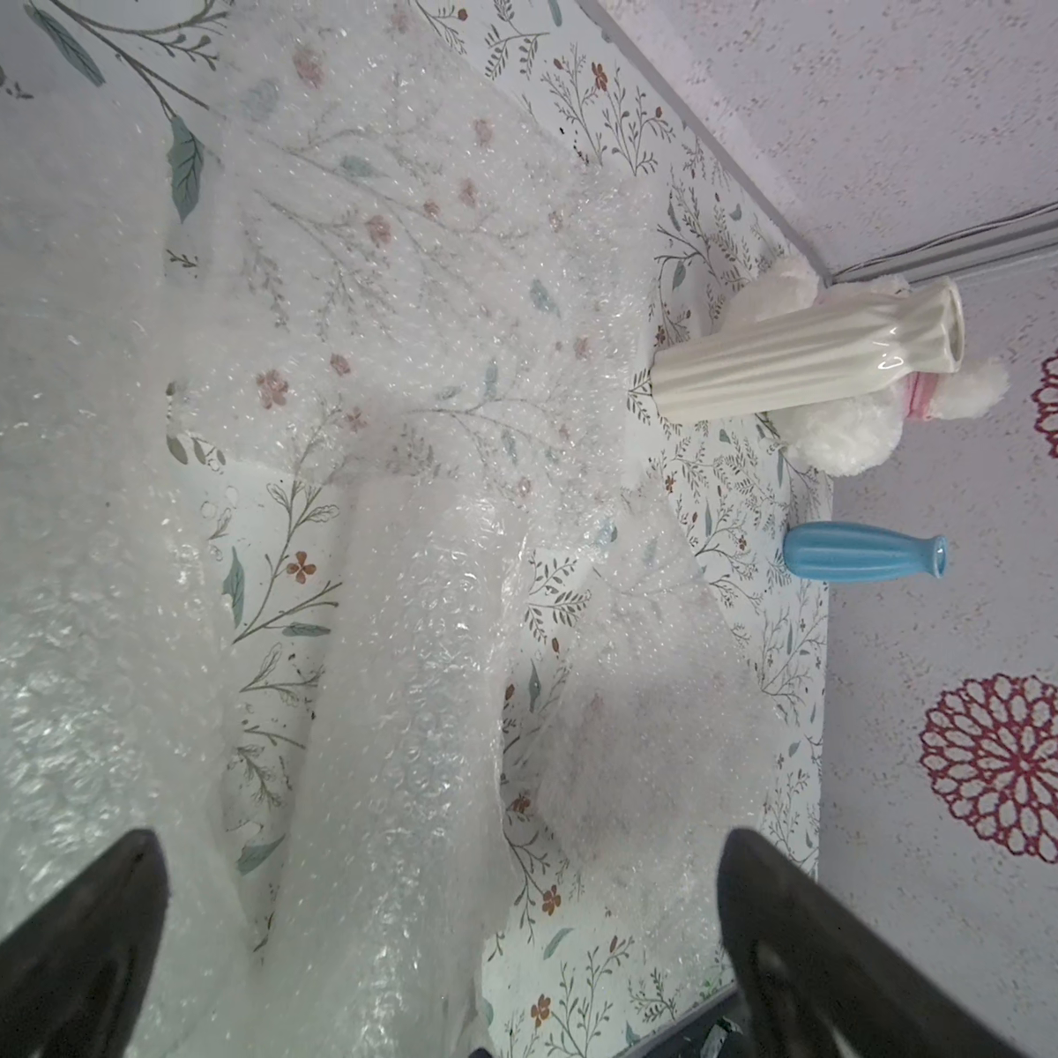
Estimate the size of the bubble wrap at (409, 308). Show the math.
Real size ~ 23.1 cm
Endpoints: (370, 472), (468, 66)
Size in pixels = sqrt((468 - 370)**2 + (472 - 66)**2) = 418 px
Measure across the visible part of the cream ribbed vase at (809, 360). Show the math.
Real size ~ 5.8 cm
Endpoints: (797, 311), (819, 401)
Size in pixels = sqrt((819 - 797)**2 + (401 - 311)**2) = 93 px
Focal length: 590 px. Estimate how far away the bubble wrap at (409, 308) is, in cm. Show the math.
Depth = focal length * real size / size in pixels = 590 * 23.1 / 418 = 32.6 cm
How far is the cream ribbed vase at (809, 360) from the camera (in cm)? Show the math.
Depth = focal length * real size / size in pixels = 590 * 5.8 / 93 = 36.8 cm
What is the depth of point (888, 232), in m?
0.697
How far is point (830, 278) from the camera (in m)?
0.771
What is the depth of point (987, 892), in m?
0.630
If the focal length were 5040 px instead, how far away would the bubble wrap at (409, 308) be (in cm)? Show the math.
Depth = focal length * real size / size in pixels = 5040 * 23.1 / 418 = 278.5 cm
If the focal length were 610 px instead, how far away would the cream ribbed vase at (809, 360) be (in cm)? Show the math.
Depth = focal length * real size / size in pixels = 610 * 5.8 / 93 = 38.0 cm
